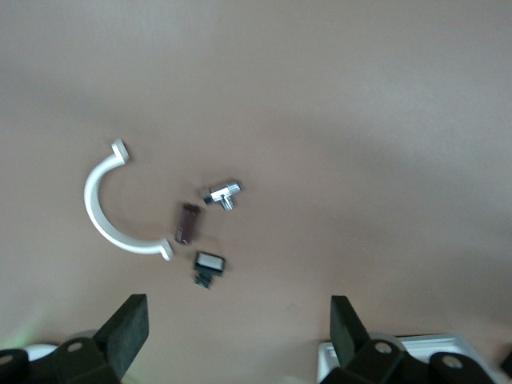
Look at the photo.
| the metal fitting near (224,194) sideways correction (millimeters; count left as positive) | 42 |
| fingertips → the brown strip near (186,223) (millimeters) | 345 |
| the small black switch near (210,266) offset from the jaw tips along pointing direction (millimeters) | 343 |
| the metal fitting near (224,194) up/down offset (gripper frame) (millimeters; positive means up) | 37 |
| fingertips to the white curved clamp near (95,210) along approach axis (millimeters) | 322 |
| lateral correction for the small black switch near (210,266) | left |
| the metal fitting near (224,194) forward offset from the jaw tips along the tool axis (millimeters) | 315 |
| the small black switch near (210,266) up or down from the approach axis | down |
